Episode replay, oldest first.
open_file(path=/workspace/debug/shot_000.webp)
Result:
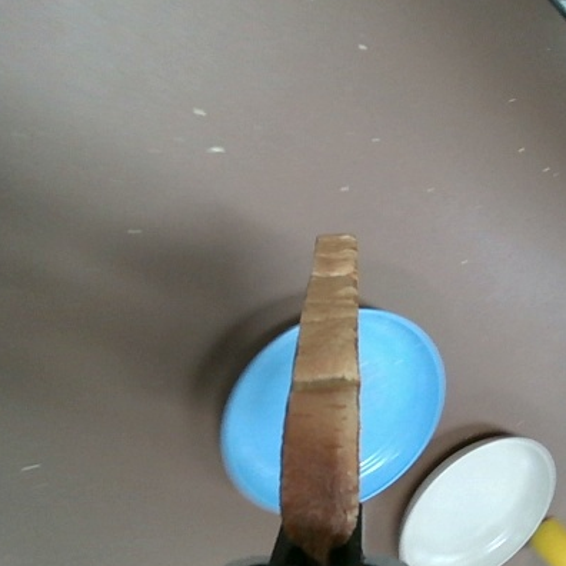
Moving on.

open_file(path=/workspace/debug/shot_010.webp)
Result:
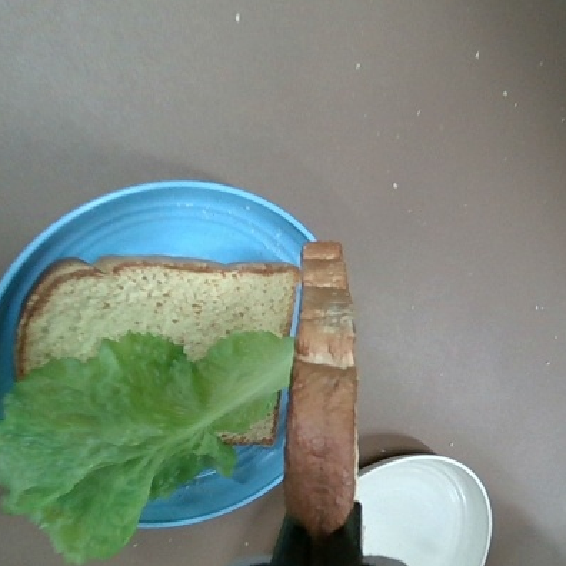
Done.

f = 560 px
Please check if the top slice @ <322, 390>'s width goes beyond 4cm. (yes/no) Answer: no
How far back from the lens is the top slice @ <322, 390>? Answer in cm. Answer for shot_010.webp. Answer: About 14.2cm.
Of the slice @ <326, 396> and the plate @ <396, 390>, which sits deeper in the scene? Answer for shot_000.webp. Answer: That would be the plate.
